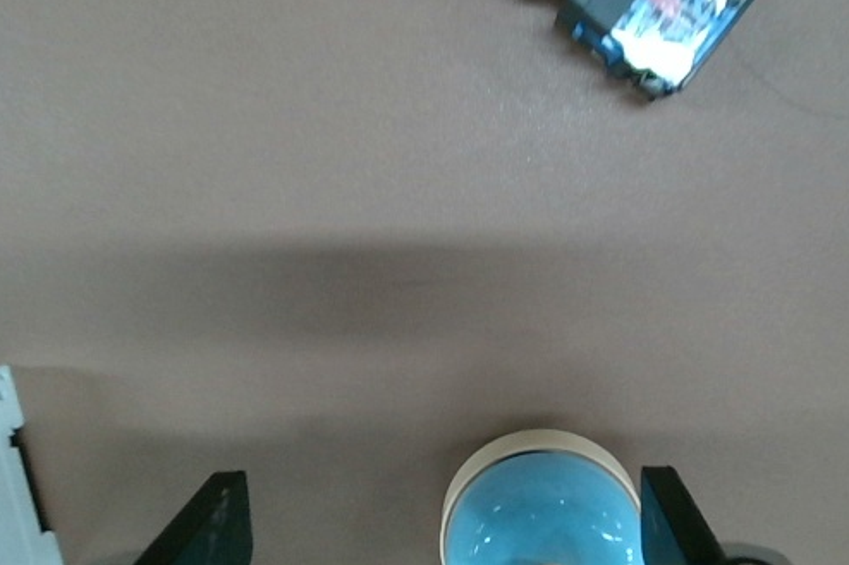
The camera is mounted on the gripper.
**Question:** Quick one: in the hand's frame, is the blue bell at (540,555) up or down from the tool line, and how far (inches)? Tell me briefly.
**Answer:** Roughly 1.0 in down.

**Question:** How far ahead of the fingertips, along the gripper's axis, is the blue bell at (540,555) (inches)? Tell me briefly.
**Answer:** Approx. 0.3 in.

**Question:** teleop check: sideways distance from claw to the blue bell at (540,555) (inches)? Tell me briefly.
**Answer:** It comes to 1.0 in right.

